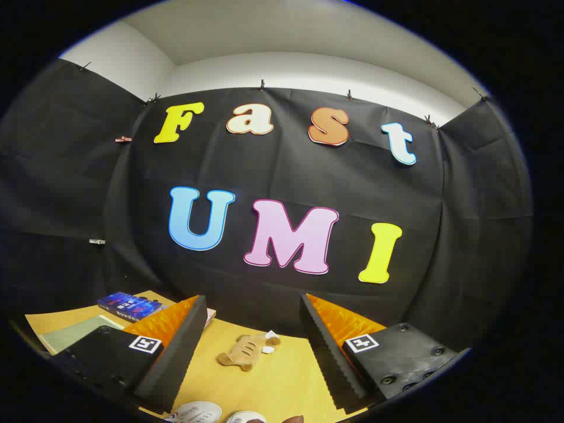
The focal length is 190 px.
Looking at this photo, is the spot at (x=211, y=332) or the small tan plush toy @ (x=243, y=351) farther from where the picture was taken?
spot at (x=211, y=332)
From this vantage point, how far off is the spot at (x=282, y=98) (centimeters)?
87.0
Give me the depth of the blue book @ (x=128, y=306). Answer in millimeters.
478
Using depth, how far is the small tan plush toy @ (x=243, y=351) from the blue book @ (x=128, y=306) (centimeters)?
49.1
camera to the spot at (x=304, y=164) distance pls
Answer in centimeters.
81.1
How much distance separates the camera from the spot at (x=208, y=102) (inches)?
36.2
